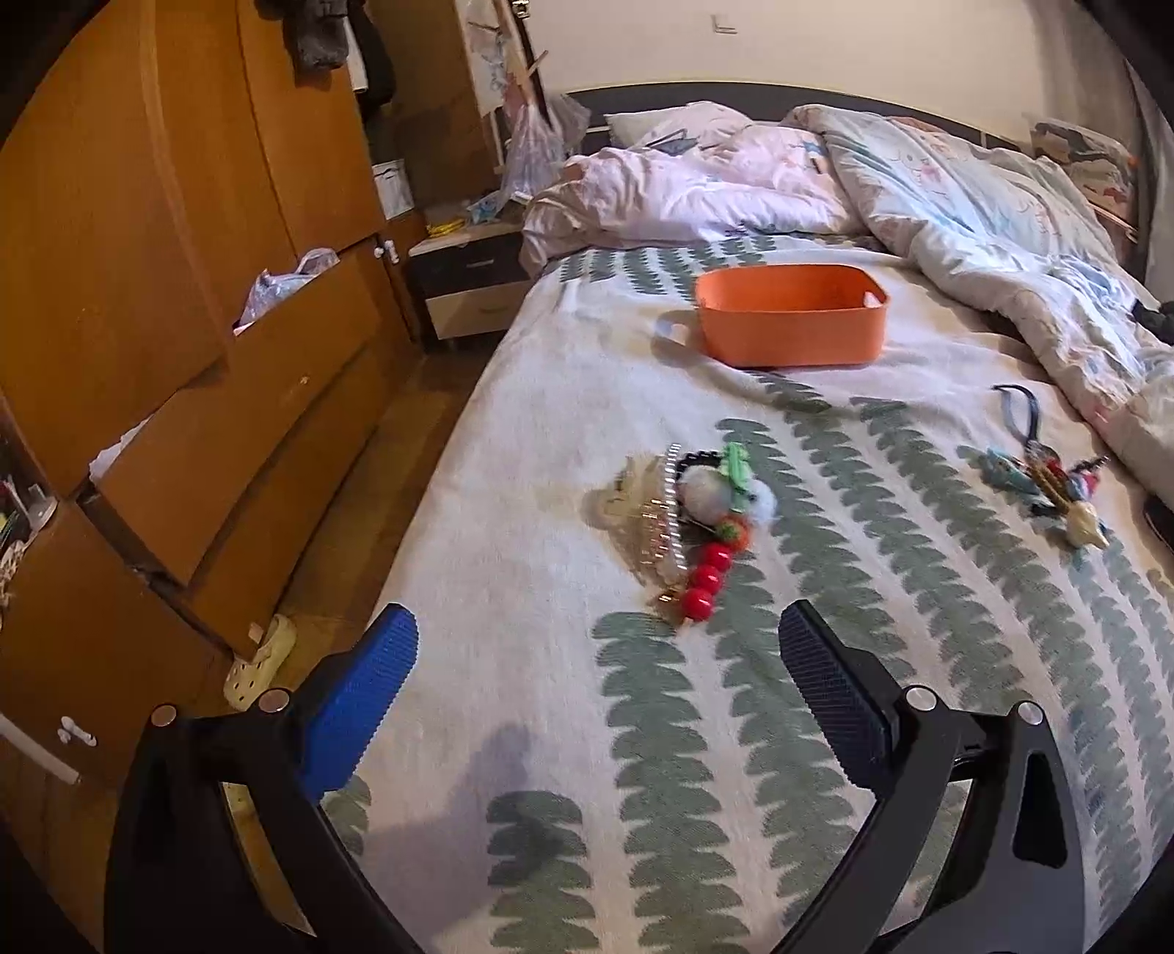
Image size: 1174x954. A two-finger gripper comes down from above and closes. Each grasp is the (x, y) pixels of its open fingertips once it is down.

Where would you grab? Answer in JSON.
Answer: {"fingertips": [[657, 579], [775, 514]]}

